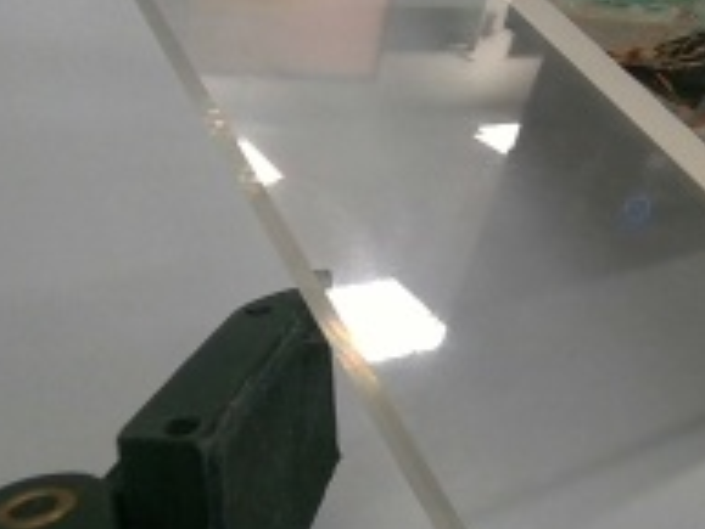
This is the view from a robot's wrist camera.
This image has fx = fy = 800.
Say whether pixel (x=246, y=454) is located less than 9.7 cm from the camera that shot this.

yep

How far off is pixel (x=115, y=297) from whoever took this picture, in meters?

Its depth is about 0.142 m.

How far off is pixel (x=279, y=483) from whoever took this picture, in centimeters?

It's roughly 8.4 cm from the lens.

